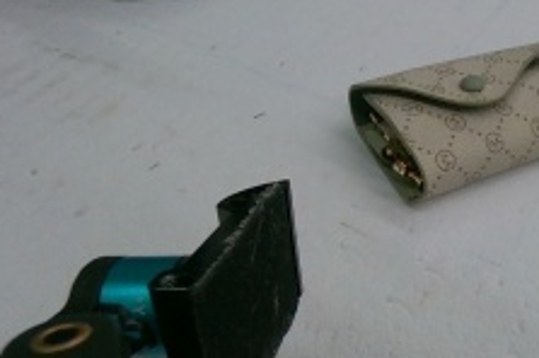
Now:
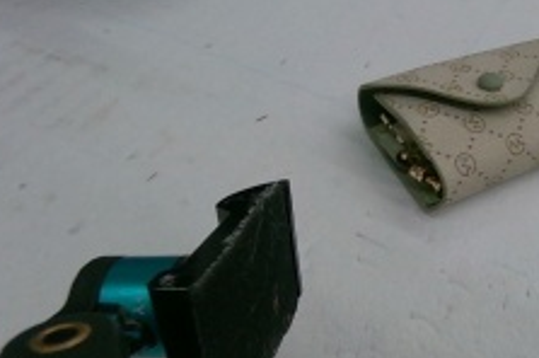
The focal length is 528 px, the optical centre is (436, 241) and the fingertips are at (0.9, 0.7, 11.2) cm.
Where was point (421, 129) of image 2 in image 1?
[405, 126]
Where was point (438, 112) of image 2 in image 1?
[422, 111]
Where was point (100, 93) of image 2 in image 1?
[109, 89]
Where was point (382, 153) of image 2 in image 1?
[369, 149]
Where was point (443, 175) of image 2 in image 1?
[424, 170]
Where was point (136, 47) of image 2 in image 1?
[145, 47]
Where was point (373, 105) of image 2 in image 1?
[362, 104]
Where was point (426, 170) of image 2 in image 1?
[408, 165]
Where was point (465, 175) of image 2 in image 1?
[445, 170]
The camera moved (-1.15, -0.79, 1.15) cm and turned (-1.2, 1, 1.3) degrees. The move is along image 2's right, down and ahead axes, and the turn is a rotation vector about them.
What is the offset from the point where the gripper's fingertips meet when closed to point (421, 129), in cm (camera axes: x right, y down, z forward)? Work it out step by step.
Match in image 1: (405, 126)
Lens distortion: small
Without the rotation = (405, 126) rotated by (1.2, -1, -1.3) degrees = (393, 115)
Parallax in x = 393 - 421 = -28 px
Pixels from centre = 393 - 436 = -43 px
Depth = (focal length * move right - pixels from centre * move ahead) / parallax = (528 * (-1.15) - (-43) * 1.15) / (-28) = (-607.2 - (-49.45)) / (-28) = -557.75 / (-28) = 19.9 cm
Right of the camera = (x - centre x) * depth / focal length = (421 - 436) * 19.9 / 528 = -0.6 cm
Down from the camera = (y - centre y) * depth / focal length = (129 - 241) * 19.9 / 528 = -4.2 cm
From the fingertips = (right, down, depth) - fingertips = (-0.6, -4.2, 19.9) - (0.9, 0.7, 11.2) = (-1.5, -4.9, 8.7) cm
Would closing now pinch that exact spot? no
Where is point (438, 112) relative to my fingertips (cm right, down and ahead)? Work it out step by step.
Match in image 1: (422, 111)
Lens distortion: small
Without the rotation = (422, 111) rotated by (1.2, -1, -1.3) degrees = (410, 100)
Parallax in x = 410 - 438 = -28 px
Pixels from centre = 410 - 436 = -26 px
Depth = (focal length * move right - pixels from centre * move ahead) / parallax = (528 * (-1.15) - (-26) * 1.15) / (-28) = (-607.2 - (-29.9)) / (-28) = -577.3 / (-28) = 20.6 cm
Right of the camera = (x - centre x) * depth / focal length = (438 - 436) * 20.6 / 528 = 0.1 cm
Down from the camera = (y - centre y) * depth / focal length = (112 - 241) * 20.6 / 528 = -5.0 cm
From the fingertips = (right, down, depth) - fingertips = (0.1, -5.0, 20.6) - (0.9, 0.7, 11.2) = (-0.8, -5.7, 9.4) cm
Would closing now pinch that exact spot? no
